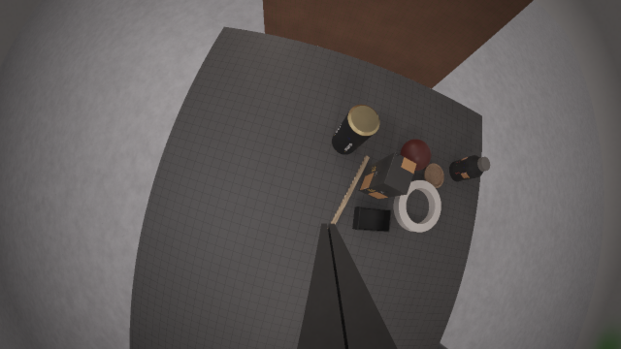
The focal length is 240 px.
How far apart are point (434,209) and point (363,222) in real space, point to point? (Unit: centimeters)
16.3 cm.

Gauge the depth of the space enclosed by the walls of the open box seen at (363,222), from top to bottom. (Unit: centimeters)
3.0 cm.

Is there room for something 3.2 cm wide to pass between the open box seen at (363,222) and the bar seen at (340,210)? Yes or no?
No.

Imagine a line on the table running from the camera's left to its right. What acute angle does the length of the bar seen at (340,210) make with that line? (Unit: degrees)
61°.

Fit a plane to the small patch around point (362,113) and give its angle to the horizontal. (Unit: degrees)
0°.

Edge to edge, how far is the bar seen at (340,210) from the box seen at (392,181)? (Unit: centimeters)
0.6 cm.

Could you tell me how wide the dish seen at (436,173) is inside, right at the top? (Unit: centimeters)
4.9 cm.

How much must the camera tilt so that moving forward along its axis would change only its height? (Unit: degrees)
11°.

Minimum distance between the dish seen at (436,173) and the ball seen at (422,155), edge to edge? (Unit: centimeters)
2.0 cm.

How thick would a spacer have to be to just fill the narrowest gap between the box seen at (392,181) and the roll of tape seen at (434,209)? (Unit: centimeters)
3.8 cm.

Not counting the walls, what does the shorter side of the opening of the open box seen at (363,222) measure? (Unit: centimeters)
4.0 cm.

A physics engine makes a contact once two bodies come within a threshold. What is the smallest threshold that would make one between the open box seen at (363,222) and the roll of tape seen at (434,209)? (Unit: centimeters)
2.0 cm.

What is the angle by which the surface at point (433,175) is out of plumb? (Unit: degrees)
89°.

